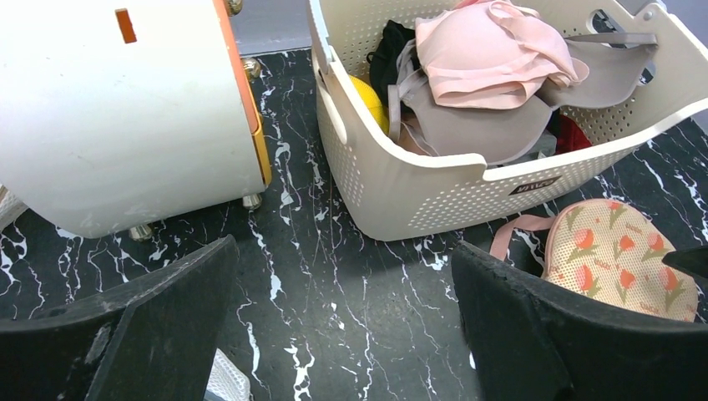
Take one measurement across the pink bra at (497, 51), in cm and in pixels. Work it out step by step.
Actual size ≈ 14.2 cm
Opposite edges: (429, 77), (554, 30)
Size in the image = √((554 − 429)² + (77 − 30)²) = 134 px
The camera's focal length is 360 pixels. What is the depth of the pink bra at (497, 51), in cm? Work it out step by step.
Depth = focal length × actual size ÷ size in the image = 360 × 14.2 ÷ 134 = 38.1 cm
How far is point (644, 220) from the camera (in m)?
0.434
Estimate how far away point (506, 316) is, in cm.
9.7
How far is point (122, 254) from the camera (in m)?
0.394
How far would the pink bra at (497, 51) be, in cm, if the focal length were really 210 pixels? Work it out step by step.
Depth = focal length × actual size ÷ size in the image = 210 × 14.2 ÷ 134 = 22.3 cm
